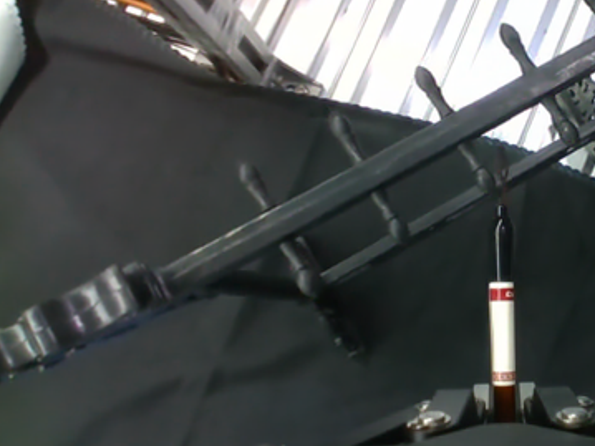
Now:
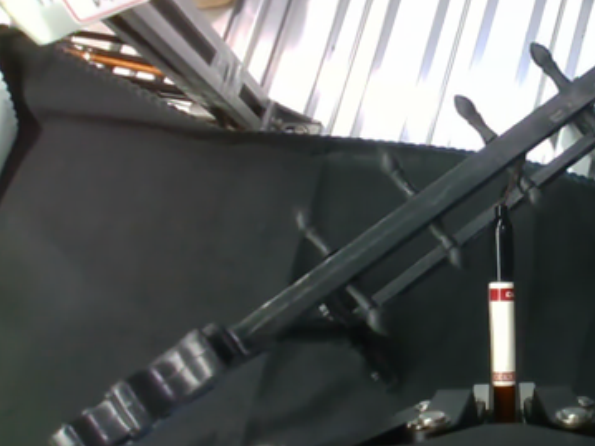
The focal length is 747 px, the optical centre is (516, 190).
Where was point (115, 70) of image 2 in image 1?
[127, 9]
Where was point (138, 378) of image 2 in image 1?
[51, 306]
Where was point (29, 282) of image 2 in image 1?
[18, 206]
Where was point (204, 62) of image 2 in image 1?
[201, 8]
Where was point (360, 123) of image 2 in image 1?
[362, 90]
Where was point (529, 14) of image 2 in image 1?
[545, 0]
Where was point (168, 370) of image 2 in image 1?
[81, 302]
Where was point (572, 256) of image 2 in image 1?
[556, 249]
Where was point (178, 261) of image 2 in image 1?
[165, 204]
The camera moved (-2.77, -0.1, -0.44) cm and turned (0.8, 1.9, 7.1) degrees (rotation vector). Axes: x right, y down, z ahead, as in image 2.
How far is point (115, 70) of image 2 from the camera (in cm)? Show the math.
In image 1: (127, 9)
Lens distortion: small
Without the rotation = (127, 9) rotated by (-0.8, -1.9, -7.1) degrees = (77, 68)
Shift in x = 77 - 115 = -38 px
Pixels from centre = 77 - 516 = -439 px
Depth = (focal length · move right - pixels from centre · move ahead) / shift = (747 · (-2.77) - (-439) · (-0.44)) / (-38) = (-2069.19 - 193.16) / (-38) = -2262.35 / (-38) = 59.5 cm
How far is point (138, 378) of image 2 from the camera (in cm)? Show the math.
In image 1: (51, 306)
Lens distortion: small
Without the rotation = (51, 306) rotated by (-0.8, -1.9, -7.1) degrees = (34, 379)
Shift in x = 34 - 138 = -104 px
Pixels from centre = 34 - 516 = -482 px
Depth = (focal length · move right - pixels from centre · move ahead) / shift = (747 · (-2.77) - (-482) · (-0.44)) / (-104) = (-2069.19 - 212.08) / (-104) = -2281.27 / (-104) = 21.9 cm
